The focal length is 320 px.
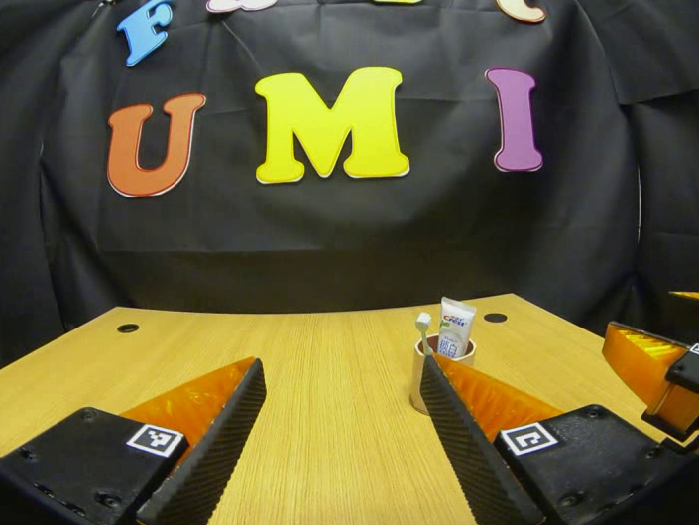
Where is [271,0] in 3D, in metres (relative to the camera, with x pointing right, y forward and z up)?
(-0.173, 0.445, 0.641)

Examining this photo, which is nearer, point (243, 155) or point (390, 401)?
point (390, 401)

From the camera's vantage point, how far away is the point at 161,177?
546 mm

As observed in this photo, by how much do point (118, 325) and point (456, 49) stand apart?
3.248 ft

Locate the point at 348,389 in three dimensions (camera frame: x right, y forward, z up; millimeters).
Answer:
(-1, 394, -194)

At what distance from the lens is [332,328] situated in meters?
0.563

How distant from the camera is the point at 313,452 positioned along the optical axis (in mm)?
282

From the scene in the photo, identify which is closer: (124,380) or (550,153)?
(124,380)

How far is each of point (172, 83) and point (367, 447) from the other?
784 millimetres

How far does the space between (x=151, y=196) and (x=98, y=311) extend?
38.5 centimetres

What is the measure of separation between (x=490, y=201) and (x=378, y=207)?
239mm

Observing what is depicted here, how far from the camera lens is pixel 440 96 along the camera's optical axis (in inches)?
20.86

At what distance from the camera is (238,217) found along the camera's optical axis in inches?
22.89

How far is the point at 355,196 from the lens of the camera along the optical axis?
22.99 inches

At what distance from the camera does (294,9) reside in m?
0.459

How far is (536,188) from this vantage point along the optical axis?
0.595m

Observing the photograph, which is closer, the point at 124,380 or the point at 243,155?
the point at 124,380

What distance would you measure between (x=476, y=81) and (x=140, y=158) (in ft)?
2.415

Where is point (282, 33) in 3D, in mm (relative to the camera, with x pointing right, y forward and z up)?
(-139, 476, 526)

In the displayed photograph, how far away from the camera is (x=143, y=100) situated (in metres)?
0.493

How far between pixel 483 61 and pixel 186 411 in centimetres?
76.6
